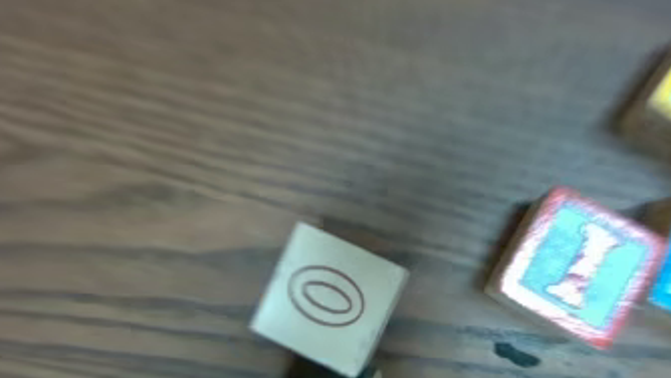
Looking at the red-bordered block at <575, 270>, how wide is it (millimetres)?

about 30 mm

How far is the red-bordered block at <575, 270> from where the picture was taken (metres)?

about 0.153 m

